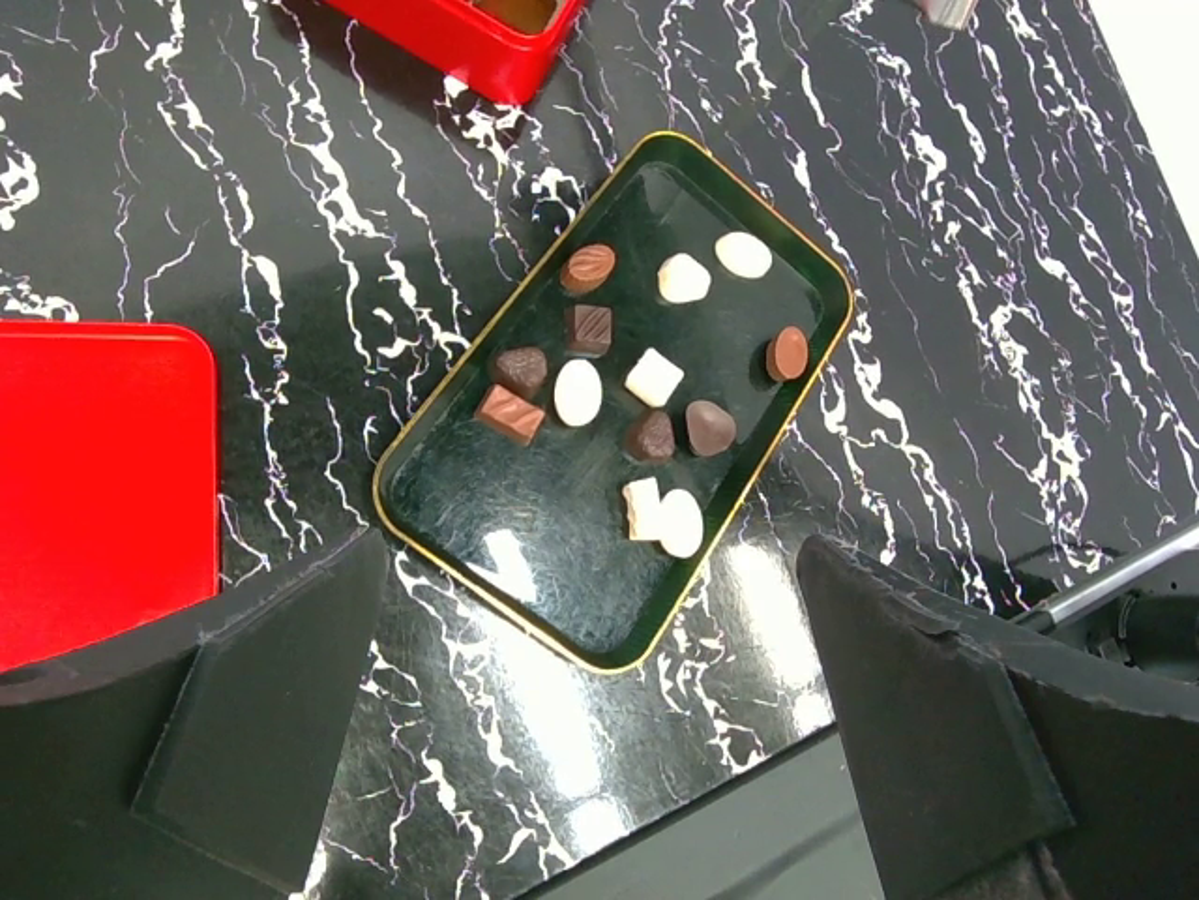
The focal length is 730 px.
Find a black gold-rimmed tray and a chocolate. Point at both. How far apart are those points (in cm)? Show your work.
Black gold-rimmed tray: pixel (518, 520), depth ≈ 41.8 cm
Chocolate: pixel (514, 417), depth ≈ 41.2 cm
Offset across the image ≈ 5.9 cm
Depth offset = 41.8 - 41.2 = 0.6 cm
Total distance = √(offset across the image² + depth offset²) = √(5.9² + 0.6²) = 5.9 cm
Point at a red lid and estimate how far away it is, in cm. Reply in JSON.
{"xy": [109, 548], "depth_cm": 35.5}
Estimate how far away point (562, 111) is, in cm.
47.8
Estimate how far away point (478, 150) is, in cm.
45.4
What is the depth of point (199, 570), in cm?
36.5
